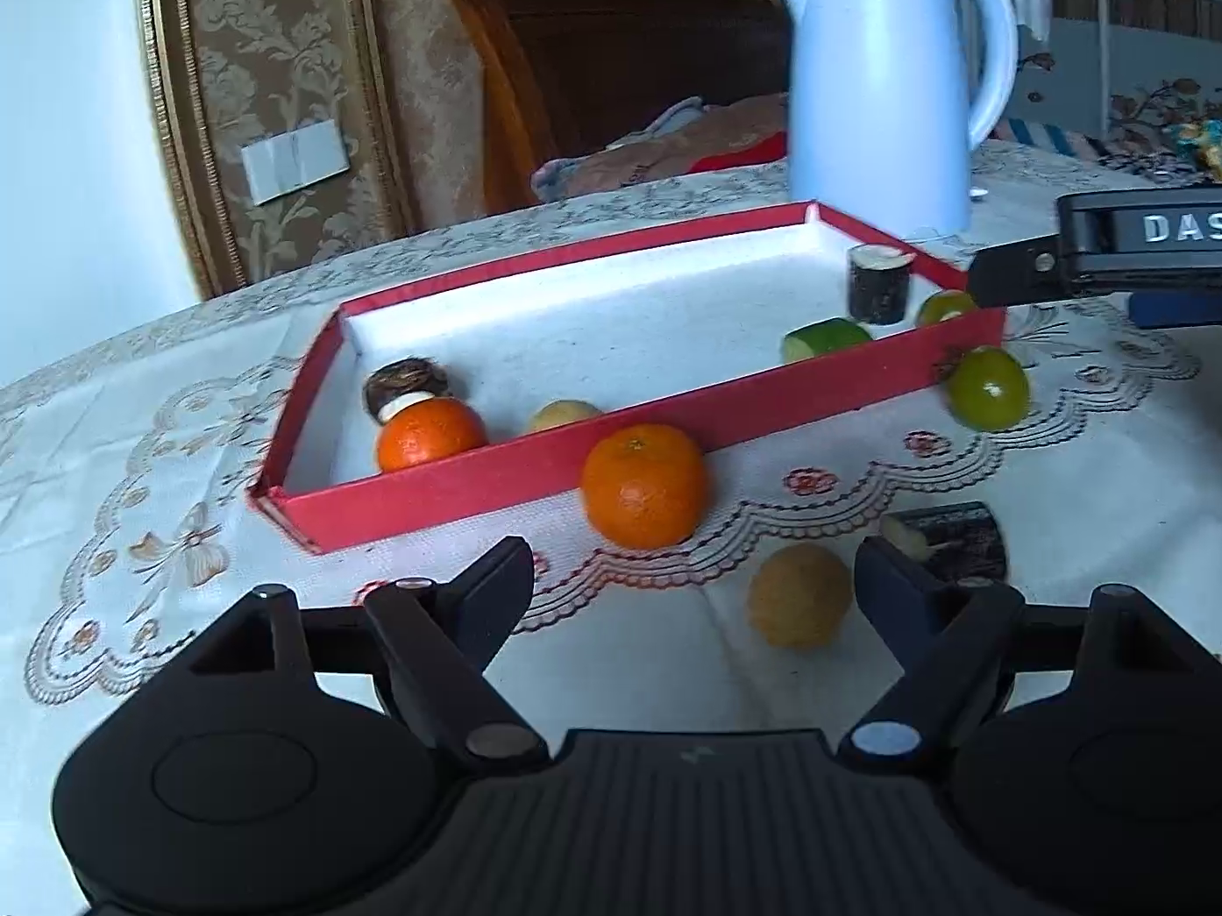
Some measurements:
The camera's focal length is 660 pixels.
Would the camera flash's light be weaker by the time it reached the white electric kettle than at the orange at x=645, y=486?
Yes.
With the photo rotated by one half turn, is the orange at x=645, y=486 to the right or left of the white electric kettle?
Right.
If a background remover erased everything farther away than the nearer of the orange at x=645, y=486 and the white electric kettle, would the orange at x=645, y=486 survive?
Yes.
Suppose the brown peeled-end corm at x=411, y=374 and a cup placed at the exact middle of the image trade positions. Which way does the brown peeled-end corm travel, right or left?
Right.
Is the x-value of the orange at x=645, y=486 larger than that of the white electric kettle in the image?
No.
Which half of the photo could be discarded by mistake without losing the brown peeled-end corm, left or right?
Right.
